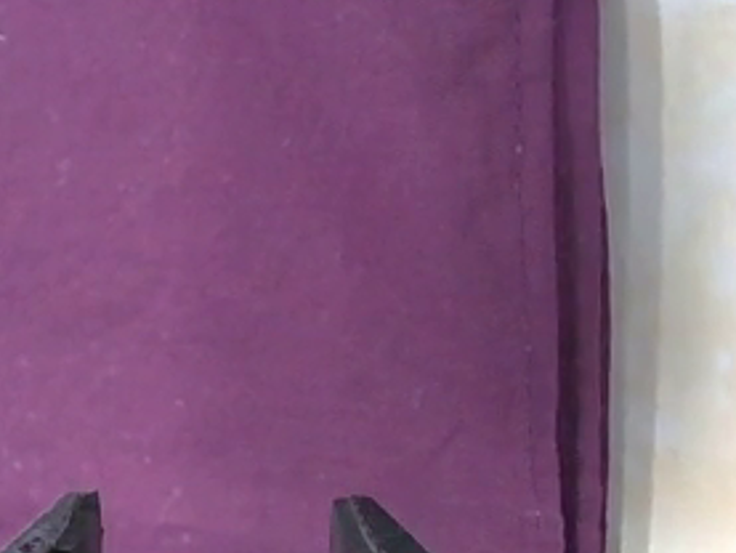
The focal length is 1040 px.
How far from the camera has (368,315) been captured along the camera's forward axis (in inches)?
7.71

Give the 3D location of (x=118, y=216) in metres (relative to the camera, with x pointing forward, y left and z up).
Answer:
(0.217, 0.053, 0.013)

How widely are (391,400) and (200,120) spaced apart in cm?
6.7

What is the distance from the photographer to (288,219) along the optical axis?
20.1cm

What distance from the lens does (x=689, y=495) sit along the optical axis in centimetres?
17.7

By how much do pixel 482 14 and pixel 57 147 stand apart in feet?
0.313

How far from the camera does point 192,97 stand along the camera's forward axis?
20.7 cm

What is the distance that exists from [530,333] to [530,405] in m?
0.013

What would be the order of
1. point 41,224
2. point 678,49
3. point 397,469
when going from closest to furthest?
point 678,49 < point 397,469 < point 41,224

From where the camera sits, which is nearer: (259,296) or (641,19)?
(641,19)

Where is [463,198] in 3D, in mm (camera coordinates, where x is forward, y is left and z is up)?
(187, -16, 13)

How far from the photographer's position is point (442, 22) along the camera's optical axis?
0.186m

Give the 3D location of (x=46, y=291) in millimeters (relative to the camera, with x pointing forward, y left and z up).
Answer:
(226, 72, -3)

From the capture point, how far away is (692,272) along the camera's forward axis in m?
0.175

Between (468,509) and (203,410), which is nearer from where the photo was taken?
(468,509)

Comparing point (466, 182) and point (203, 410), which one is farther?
point (203, 410)

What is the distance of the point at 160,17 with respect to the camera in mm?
209

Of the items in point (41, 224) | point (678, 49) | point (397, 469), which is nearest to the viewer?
point (678, 49)

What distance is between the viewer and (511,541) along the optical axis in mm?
188

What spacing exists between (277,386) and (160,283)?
0.110ft

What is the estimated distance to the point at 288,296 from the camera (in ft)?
0.663

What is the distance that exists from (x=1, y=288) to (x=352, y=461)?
0.304 feet

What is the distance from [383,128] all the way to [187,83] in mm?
43
